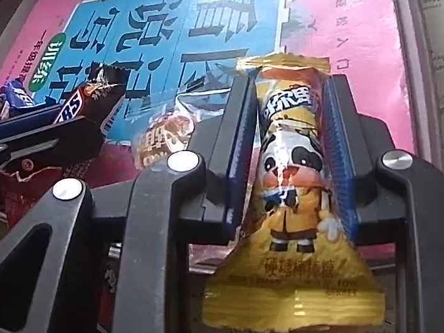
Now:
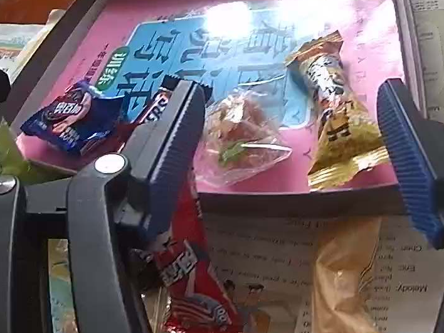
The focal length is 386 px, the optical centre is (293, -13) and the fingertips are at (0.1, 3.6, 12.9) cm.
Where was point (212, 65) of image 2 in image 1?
[151, 54]
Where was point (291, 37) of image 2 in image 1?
[250, 12]
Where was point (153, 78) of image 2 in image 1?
[86, 73]
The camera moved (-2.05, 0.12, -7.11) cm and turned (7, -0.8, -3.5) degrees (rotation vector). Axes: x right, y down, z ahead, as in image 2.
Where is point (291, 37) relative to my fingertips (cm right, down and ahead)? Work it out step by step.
In image 1: (250, 12)
Lens distortion: small
Without the rotation = (250, 12) rotated by (-7, 0.8, 3.5) degrees = (252, 57)
Shift in x = 252 - 291 = -39 px
Pixels from centre = 252 - 293 = -41 px
Depth = (focal length * move right - pixels from centre * move ahead) / shift = (386 * (-2.05) - (-41) * (-7.11)) / (-39) = (-791.3 - 291.51) / (-39) = -1082.81 / (-39) = 27.8 cm
Right of the camera = (x - centre x) * depth / focal length = (291 - 293) * 27.8 / 386 = -0.1 cm
Down from the camera = (y - centre y) * depth / focal length = (37 - (-13)) * 27.8 / 386 = 3.6 cm
From the fingertips = (right, down, depth) - fingertips = (-0.1, 3.6, 27.8) - (0.1, 3.6, 12.9) = (-0.2, 0.0, 14.9) cm
Between the fingers? no
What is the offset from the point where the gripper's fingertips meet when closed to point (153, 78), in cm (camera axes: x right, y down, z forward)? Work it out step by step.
In image 1: (86, 73)
Lens distortion: too large to triangulate
Depth ~ 26.9 cm
Right of the camera ~ -10.4 cm
Down from the camera ~ 6.7 cm
From the fingertips = (right, down, depth) - fingertips = (-10.4, 6.7, 26.9) - (0.1, 3.6, 12.9) = (-10.5, 3.1, 14.0) cm
Between the fingers? no
